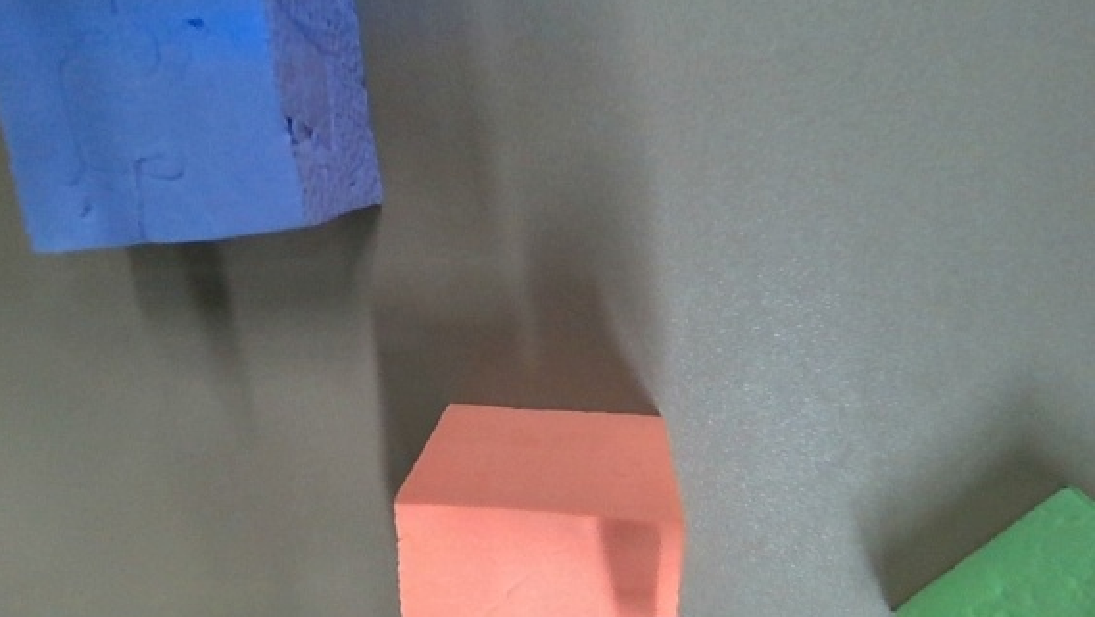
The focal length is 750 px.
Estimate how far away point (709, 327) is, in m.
0.199
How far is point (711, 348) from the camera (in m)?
0.200
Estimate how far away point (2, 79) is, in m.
0.142
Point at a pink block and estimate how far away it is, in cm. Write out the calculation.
Pixel: (538, 519)
Opposite edges: (400, 565), (678, 582)
Span in pixels = √((678 − 400)² + (582 − 565)²) = 279 px
Real span ≈ 6.1 cm
Depth = focal length × real span / span in pixels = 750 × 6.1 / 279 = 16.4 cm
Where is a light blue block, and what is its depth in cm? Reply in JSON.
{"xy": [170, 45], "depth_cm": 13.7}
